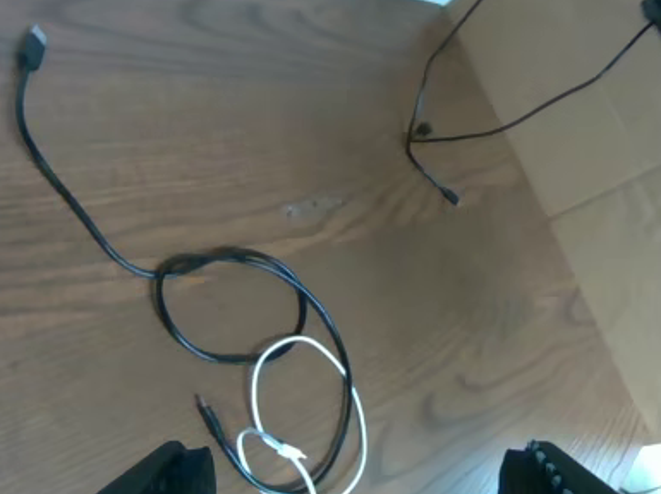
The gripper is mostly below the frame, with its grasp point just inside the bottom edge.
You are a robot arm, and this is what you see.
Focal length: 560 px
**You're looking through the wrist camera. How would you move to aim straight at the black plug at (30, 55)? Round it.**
Left: 24 centimetres; up: 4 centimetres.

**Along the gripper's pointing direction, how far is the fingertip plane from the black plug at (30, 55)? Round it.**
37 centimetres.

